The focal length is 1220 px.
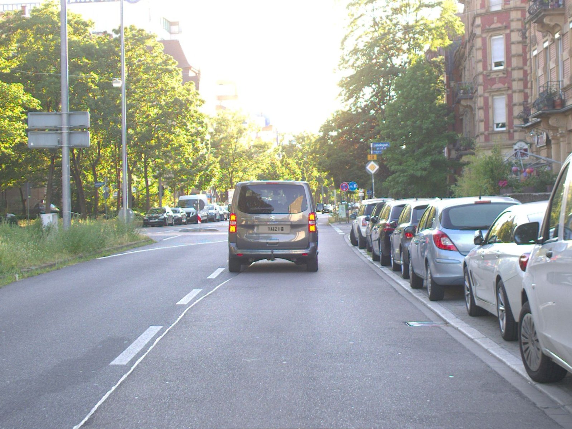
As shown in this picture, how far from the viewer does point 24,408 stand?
875 cm

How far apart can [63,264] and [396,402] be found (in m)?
18.1

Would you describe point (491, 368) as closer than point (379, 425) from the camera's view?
No

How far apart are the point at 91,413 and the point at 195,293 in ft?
34.9

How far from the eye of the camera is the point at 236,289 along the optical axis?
66.6 ft

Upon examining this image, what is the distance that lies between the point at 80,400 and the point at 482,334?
5.88 meters

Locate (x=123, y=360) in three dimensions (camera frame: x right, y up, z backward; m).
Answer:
(-1.50, -1.35, -11.37)

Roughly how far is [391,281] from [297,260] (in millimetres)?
2962

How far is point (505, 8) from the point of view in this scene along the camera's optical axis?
237 feet

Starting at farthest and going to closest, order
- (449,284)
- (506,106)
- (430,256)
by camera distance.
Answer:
(506,106)
(430,256)
(449,284)

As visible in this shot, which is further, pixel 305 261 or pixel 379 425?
pixel 305 261

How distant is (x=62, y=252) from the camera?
28.2 meters

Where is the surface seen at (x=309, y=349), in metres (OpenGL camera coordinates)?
(0.24, -1.35, -12.26)

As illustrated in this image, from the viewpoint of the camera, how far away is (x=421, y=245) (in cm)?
2004

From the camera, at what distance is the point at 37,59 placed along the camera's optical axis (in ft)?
262

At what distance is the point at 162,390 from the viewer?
31.8 ft

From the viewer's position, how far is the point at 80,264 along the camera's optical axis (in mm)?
27659

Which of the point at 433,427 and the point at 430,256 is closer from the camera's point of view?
the point at 433,427

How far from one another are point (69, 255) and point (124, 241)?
785 centimetres

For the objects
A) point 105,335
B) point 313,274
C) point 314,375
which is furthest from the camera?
point 313,274

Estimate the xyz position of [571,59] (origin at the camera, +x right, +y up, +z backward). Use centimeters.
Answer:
(1101, 596, -4724)

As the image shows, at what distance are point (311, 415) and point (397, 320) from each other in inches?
274

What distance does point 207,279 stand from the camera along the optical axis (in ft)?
75.7
